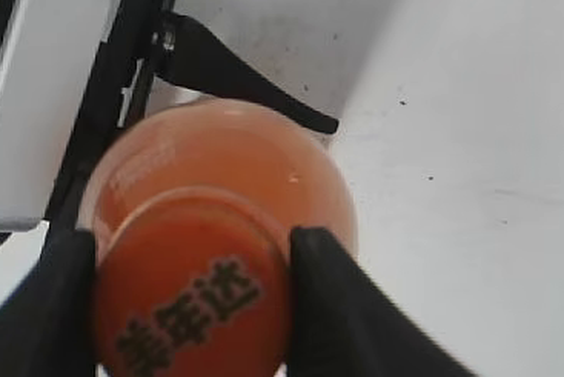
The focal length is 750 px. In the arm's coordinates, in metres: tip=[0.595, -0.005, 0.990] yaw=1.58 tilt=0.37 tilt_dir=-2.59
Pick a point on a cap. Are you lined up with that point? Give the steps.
Cap: pixel (188, 322)
Going straight down, the gripper lands at: (196, 286)
Error right in the picture ~ 0.001 m
Error up in the picture ~ -0.001 m
Picture right, in the arm's axes = (cos(yaw), sin(yaw)) = (cos(1.58), sin(1.58)) = (-0.009, 1.000)
Picture up, in the arm's axes = (-sin(yaw), cos(yaw)) = (-1.000, -0.009)
Move = error right * picture right + error up * picture up = 0.001 * (-0.009, 1.000) + (-0.001) * (-1.000, -0.009) = (0.001, 0.001) m
Target = tip + move = (0.595, -0.005) + (0.001, 0.001) = (0.596, -0.004) m
Distance to move = sqrt(0.001**2 + 0.001**2) = 0.001 m
Lined up (within 0.02 m)? 0.001 < 0.02, so yes
